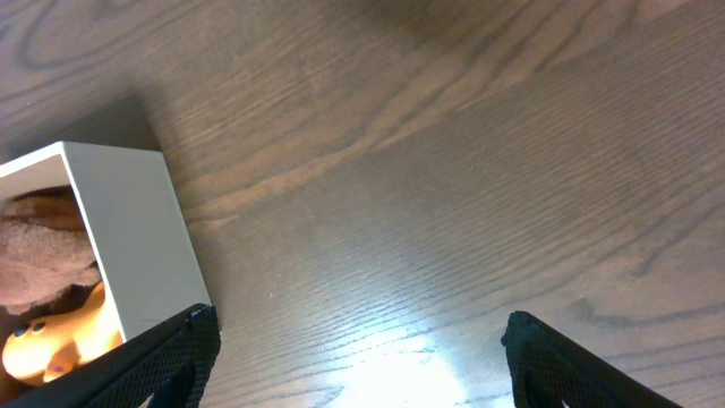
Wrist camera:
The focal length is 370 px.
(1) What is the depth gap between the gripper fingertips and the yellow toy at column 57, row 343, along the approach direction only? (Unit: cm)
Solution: 15.5cm ahead.
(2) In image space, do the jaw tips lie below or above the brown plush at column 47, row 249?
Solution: In the image, the jaw tips are below the brown plush at column 47, row 249.
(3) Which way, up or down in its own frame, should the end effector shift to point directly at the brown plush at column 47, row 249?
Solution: To aim directly at the brown plush at column 47, row 249, the end effector must shift, in its own frame, down.
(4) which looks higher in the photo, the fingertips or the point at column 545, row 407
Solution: In the photo, the fingertips appear higher than the point at column 545, row 407.
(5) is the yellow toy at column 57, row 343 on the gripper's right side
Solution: nope
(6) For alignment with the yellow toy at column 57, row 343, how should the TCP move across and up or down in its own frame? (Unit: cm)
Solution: The in-plane displacement from the gripper axis to the yellow toy at column 57, row 343 amounts to 25.4cm to the left and 16.4cm down.
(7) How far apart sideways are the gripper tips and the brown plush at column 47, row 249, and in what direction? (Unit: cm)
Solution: For the brown plush at column 47, row 249: 26.4cm to the left.
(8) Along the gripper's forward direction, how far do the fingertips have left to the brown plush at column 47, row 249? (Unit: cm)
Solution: About 18.8cm.
